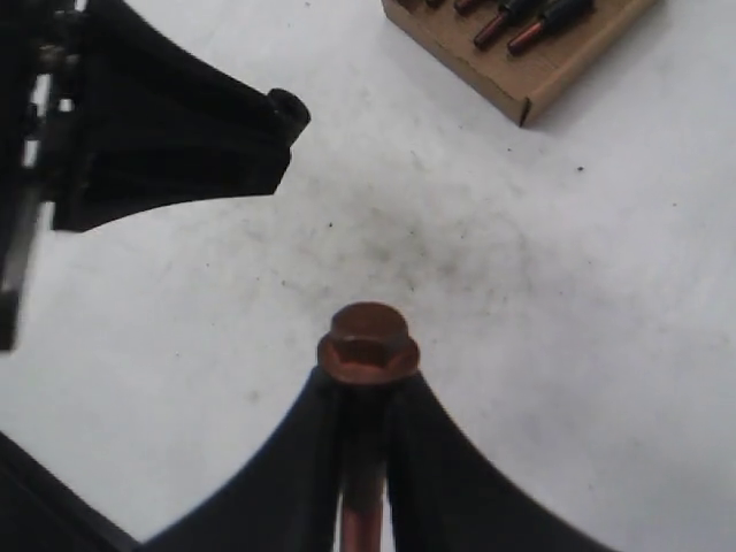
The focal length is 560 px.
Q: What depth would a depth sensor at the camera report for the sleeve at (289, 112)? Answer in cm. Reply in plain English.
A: The camera is separated from the sleeve at (289, 112) by 20.4 centimetres.
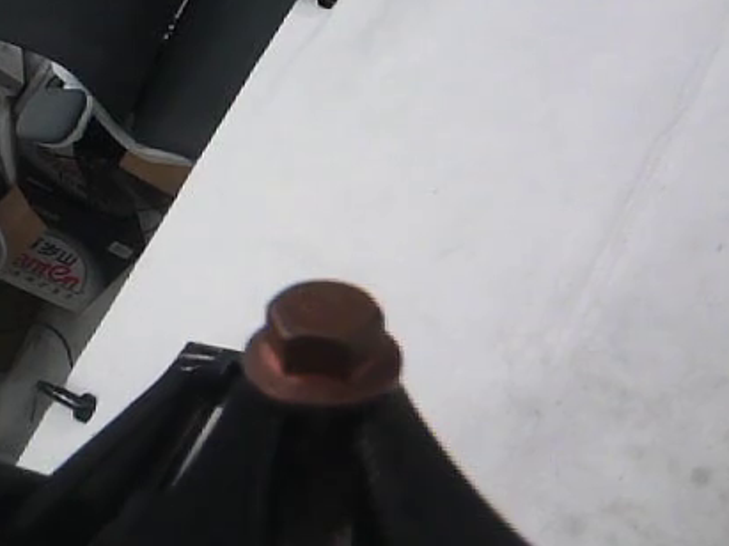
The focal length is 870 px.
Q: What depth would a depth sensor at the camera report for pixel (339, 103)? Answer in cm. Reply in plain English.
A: The camera is separated from pixel (339, 103) by 66.7 centimetres.
